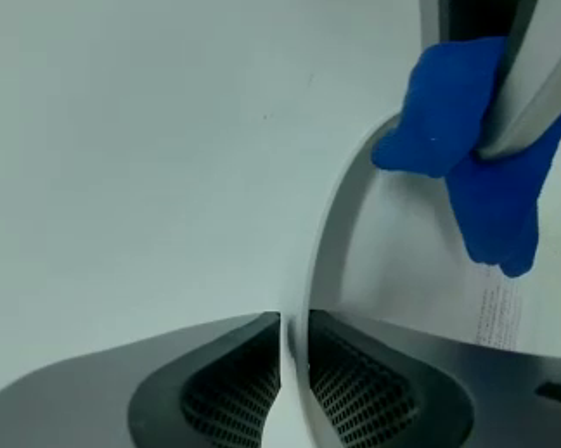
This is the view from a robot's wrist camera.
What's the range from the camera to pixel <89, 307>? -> Pixel <89, 307> sits about 18.1cm away.
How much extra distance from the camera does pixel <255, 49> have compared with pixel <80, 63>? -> It's 6.4cm deeper.
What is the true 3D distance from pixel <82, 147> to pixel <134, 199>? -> The distance is about 5.9cm.
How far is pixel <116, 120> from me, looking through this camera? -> 18.3cm or so.
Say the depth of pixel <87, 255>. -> Its depth is about 18.0cm.
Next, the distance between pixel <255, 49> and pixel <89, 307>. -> About 27.7cm, straight-line.
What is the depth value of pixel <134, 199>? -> Approximately 19.4cm.
